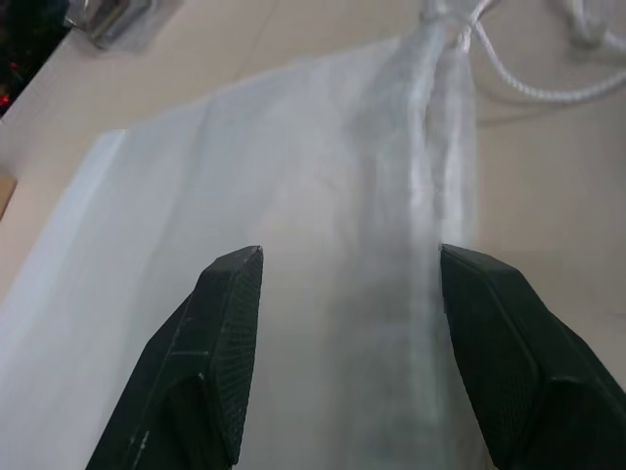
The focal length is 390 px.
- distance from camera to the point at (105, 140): 28.5 cm
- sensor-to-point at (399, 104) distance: 14.3 cm
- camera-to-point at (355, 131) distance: 14.8 cm
